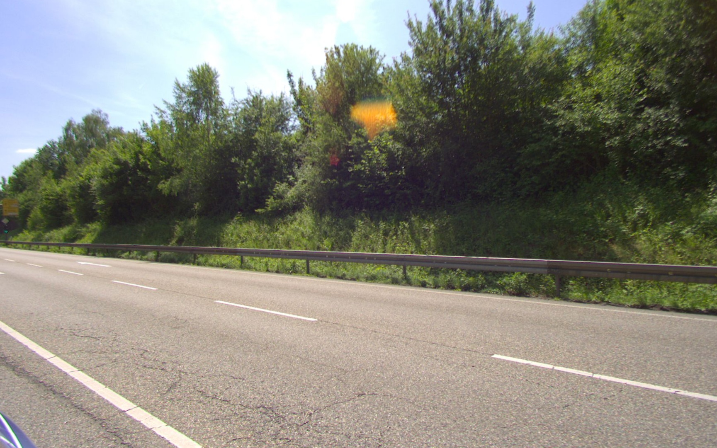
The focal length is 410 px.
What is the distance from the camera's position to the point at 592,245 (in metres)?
10.7

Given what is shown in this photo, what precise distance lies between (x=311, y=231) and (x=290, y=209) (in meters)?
3.62

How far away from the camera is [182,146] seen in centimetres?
2493

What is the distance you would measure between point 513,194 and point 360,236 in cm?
545

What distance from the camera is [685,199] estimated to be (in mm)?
10641

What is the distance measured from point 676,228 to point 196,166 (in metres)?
21.8

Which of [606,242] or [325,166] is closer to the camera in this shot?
[606,242]

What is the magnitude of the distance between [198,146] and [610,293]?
78.5 ft

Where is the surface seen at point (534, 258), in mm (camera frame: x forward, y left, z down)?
(9535, -3958, 763)

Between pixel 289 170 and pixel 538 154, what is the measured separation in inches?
551

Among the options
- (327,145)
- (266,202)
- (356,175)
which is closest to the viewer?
(356,175)

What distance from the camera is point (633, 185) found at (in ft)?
38.4

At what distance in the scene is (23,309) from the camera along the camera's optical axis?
767 centimetres

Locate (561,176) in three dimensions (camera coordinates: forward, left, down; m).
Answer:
(13.34, -6.35, -1.46)

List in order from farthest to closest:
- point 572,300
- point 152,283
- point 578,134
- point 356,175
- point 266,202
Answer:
1. point 266,202
2. point 356,175
3. point 578,134
4. point 152,283
5. point 572,300

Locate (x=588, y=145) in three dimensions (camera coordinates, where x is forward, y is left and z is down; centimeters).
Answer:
(1290, -694, -231)

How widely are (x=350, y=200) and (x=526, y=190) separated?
7.84 meters

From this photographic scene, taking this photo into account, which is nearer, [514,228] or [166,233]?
[514,228]

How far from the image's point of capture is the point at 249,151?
79.2 ft

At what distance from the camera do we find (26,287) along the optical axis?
1117 cm

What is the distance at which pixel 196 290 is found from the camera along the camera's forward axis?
1027cm

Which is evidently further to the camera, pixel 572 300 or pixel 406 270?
pixel 406 270

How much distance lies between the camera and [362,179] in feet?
56.6
